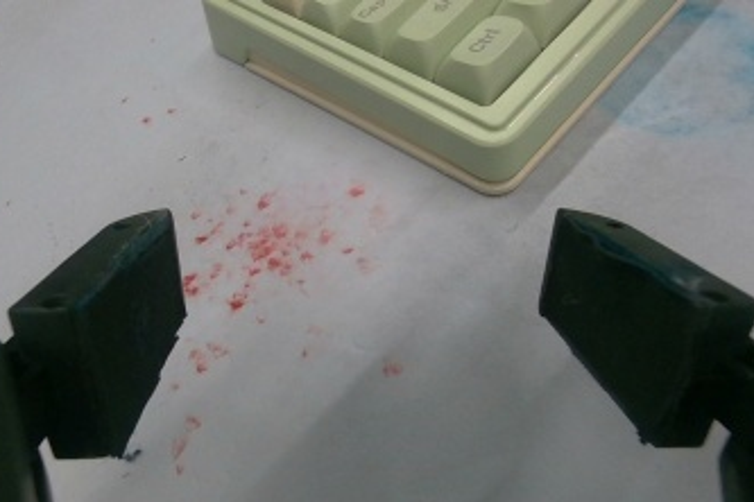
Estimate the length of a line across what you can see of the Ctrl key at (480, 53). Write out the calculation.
Real size ~ 1.7 cm
Edge pixels: (464, 37), (511, 84)
Size in pixels = sqrt((511 - 464)**2 + (84 - 37)**2) = 66 px
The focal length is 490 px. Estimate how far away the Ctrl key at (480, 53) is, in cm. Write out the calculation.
Distance from the camera = focal length * real size / size in pixels = 490 * 1.7 / 66 = 12.6 cm
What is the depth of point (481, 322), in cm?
12.2
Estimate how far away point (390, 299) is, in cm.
13.3
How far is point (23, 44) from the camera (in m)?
0.28
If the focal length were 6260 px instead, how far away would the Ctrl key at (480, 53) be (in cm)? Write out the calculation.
Distance from the camera = focal length * real size / size in pixels = 6260 * 1.7 / 66 = 161.2 cm
